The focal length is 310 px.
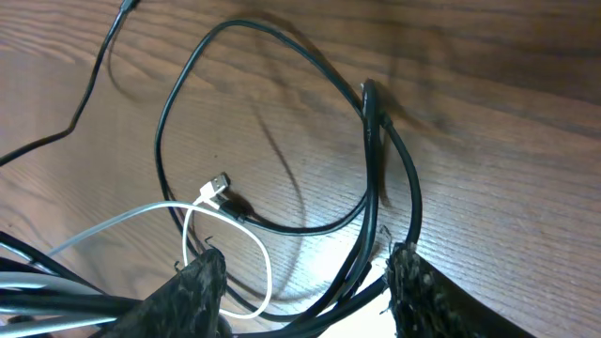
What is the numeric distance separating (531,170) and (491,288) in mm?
68

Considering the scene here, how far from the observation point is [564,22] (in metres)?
0.146

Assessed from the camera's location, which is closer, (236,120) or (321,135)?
(321,135)

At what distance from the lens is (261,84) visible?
9.10 inches

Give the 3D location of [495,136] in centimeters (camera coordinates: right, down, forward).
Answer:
(10.6, -1.7, 16.3)

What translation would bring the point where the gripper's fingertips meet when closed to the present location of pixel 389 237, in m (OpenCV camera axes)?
(0.058, 0.009, 0.099)

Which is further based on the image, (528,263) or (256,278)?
(256,278)

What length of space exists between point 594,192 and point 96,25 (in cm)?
43.6

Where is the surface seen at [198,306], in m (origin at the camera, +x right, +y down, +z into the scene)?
(-0.025, 0.035, 0.076)

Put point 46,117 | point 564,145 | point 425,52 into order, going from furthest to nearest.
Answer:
point 46,117 > point 425,52 > point 564,145

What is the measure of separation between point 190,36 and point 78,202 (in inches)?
10.17

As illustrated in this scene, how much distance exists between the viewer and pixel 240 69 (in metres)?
0.239

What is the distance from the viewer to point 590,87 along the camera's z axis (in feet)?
0.471

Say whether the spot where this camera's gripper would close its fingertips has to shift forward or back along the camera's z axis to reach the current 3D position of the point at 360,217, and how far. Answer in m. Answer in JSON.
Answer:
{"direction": "forward", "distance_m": 0.107}

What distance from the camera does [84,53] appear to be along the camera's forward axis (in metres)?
0.340

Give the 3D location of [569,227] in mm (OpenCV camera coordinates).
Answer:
(136, 30, 151)

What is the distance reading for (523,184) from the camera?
15.8cm

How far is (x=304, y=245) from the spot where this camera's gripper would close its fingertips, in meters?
0.130

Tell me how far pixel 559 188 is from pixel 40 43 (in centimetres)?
54.1

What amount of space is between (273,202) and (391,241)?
3.53 inches

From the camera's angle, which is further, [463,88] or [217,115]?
[217,115]

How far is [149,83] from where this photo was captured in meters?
0.291

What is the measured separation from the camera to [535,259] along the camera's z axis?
6.22 inches

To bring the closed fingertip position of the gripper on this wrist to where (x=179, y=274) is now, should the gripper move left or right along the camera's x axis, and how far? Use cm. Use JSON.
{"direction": "left", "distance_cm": 3.0}

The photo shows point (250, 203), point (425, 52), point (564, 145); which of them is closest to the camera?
point (564, 145)

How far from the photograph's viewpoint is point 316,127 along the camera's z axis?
21.2 cm

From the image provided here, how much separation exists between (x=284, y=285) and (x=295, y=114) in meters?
0.131
